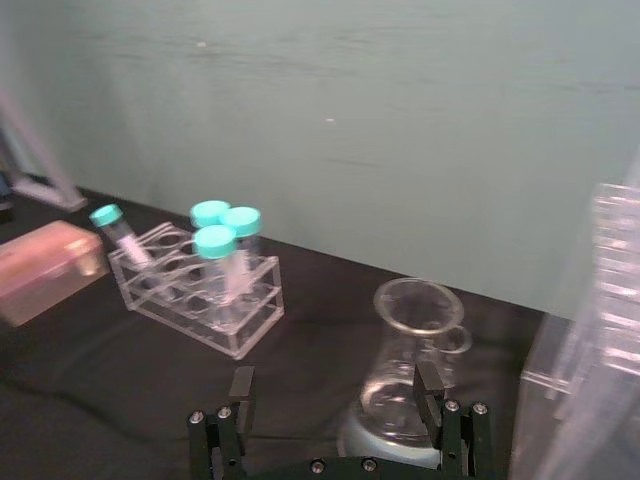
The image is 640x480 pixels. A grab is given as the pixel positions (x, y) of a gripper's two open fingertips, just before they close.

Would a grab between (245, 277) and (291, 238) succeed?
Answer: No

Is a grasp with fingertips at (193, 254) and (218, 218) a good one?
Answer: Yes

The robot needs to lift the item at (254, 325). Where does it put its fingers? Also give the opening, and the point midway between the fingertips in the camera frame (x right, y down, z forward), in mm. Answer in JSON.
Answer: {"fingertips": [[186, 240], [262, 252]], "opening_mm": 80, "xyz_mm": [-89, 5, 369]}

